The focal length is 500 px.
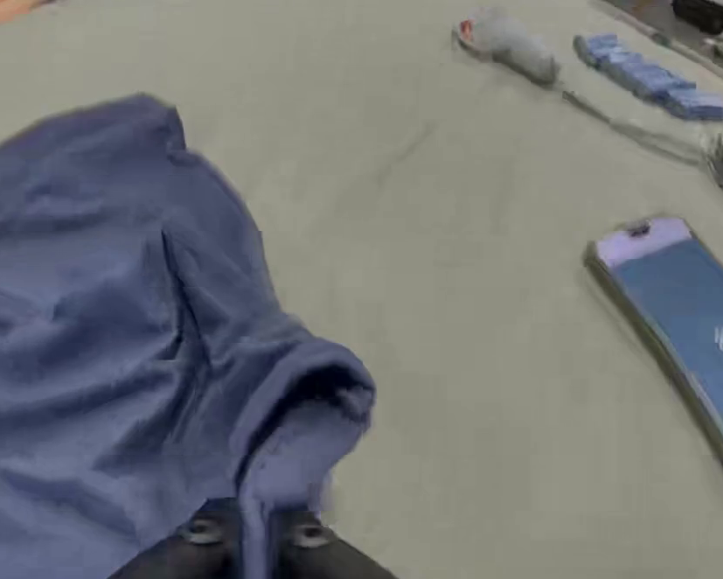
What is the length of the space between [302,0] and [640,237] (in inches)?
19.94

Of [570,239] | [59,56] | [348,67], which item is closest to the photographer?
[570,239]

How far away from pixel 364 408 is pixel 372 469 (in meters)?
0.026

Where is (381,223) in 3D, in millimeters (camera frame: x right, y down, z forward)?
(11, -34, 258)

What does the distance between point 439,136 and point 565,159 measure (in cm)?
8.4

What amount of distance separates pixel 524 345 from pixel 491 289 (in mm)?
33

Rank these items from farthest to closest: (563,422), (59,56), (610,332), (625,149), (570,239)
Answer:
1. (59,56)
2. (625,149)
3. (570,239)
4. (610,332)
5. (563,422)

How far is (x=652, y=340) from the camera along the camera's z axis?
0.205m

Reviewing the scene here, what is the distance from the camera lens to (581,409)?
0.186m

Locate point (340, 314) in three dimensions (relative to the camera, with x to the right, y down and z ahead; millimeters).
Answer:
(-9, 11, 218)

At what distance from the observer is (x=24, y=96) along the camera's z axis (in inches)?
15.78

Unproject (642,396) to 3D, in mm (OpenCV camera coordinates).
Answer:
(120, 44, 189)

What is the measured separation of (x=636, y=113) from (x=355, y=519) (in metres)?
0.369

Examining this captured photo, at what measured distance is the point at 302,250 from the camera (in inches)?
9.62

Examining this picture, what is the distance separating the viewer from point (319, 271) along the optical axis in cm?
23.5

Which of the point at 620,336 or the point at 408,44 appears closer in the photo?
the point at 620,336

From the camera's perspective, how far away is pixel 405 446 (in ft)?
0.578

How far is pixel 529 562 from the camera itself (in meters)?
0.147

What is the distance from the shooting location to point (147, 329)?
203mm

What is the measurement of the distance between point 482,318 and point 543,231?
0.074m

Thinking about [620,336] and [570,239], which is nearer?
[620,336]

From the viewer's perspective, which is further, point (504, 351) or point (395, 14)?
point (395, 14)

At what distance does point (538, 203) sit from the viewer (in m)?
0.272
